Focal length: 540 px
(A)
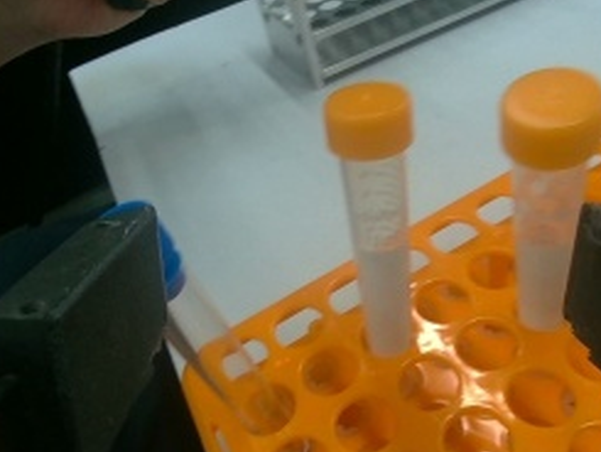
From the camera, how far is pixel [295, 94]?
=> 16.6 inches.
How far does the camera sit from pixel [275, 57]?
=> 18.9 inches.
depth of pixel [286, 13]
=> 16.2 inches.
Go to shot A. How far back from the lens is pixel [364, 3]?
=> 16.0 inches.
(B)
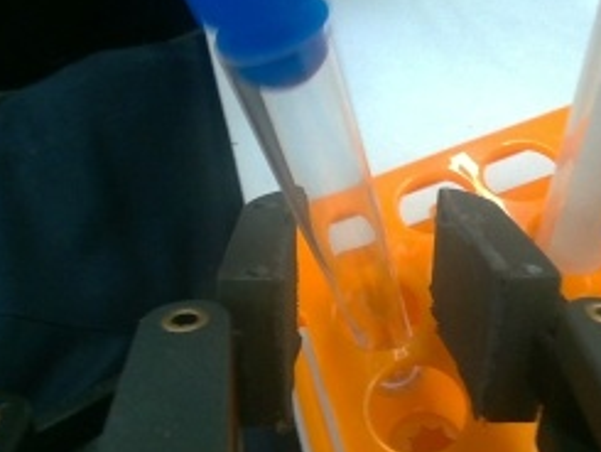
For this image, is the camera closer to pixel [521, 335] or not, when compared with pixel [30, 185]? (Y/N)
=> Y.
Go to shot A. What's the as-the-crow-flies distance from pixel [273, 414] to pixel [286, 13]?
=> 13.0 inches.
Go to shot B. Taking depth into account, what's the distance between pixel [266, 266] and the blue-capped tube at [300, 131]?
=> 0.8 inches.
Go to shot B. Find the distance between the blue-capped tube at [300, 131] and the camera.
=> 2.7 inches.
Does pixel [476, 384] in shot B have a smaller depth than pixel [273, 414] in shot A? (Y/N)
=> Y.
